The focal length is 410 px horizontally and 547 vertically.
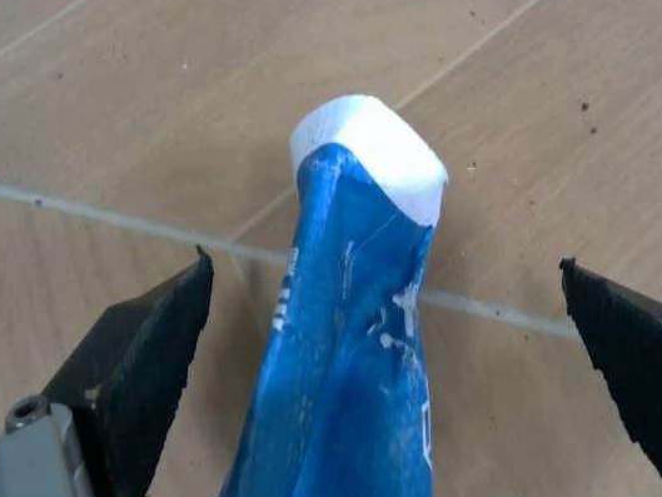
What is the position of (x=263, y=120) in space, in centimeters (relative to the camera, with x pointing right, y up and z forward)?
(-3.2, 4.6, 19.8)

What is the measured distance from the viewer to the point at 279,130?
19.5 cm

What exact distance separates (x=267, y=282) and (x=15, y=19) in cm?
19.9

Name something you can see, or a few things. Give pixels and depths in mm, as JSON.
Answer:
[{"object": "tube", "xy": [347, 376], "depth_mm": 122}]

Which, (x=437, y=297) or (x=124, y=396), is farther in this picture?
(x=437, y=297)

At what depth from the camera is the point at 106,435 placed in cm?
7.2

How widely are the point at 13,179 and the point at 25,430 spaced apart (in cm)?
18.6

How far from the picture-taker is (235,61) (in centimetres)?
21.0

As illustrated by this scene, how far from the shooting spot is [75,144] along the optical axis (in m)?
0.207

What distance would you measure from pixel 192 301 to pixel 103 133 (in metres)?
0.137

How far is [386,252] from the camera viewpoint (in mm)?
132

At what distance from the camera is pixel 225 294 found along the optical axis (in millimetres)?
175

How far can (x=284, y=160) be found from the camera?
19.1 centimetres

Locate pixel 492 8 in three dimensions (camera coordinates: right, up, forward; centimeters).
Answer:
(8.2, 9.1, 20.2)

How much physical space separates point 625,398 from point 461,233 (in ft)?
0.280

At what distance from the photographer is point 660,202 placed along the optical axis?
0.164 m

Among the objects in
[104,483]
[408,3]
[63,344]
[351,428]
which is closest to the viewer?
[104,483]

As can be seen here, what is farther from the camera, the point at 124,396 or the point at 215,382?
the point at 215,382
